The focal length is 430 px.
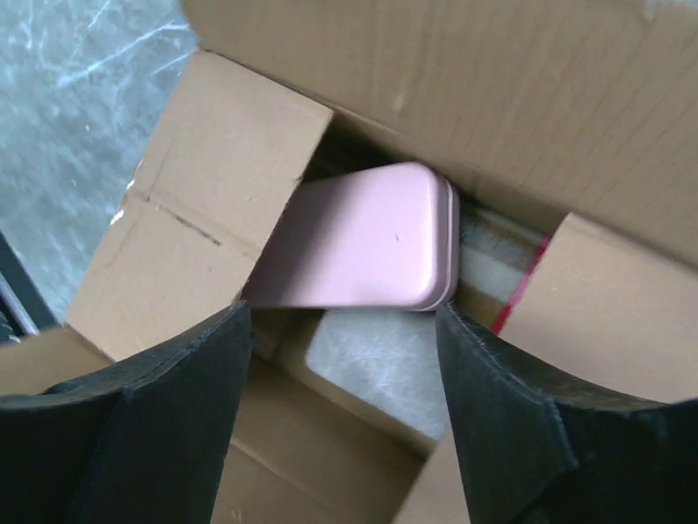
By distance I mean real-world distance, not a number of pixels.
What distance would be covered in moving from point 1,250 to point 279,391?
0.286 meters

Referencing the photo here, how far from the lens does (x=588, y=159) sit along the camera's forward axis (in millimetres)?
144

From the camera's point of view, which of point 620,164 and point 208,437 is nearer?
point 208,437

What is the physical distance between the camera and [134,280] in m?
0.208

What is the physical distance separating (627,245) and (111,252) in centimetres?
23.2

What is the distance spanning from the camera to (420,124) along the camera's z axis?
171 mm

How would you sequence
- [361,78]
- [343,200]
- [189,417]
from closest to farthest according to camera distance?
[189,417], [361,78], [343,200]

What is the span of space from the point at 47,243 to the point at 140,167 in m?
0.200

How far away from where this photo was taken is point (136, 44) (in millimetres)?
332

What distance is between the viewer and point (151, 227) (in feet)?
0.683

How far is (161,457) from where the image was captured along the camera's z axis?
0.085 metres

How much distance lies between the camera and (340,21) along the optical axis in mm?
146

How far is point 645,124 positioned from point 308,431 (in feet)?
0.658

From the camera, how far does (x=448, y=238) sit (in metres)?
0.204

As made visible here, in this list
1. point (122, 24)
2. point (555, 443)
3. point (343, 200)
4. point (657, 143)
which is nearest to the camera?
point (555, 443)

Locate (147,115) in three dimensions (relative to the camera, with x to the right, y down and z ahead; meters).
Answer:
(-0.162, -0.112, 0.328)

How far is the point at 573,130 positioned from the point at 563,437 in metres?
0.110

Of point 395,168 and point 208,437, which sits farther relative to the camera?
point 395,168

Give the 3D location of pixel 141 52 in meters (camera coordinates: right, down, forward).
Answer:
(-0.169, -0.161, 0.331)

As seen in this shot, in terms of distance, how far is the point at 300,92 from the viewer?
0.626 ft

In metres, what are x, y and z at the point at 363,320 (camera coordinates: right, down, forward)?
(0.004, 0.036, 0.256)

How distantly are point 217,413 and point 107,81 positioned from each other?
0.329m

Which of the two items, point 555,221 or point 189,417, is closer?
point 189,417
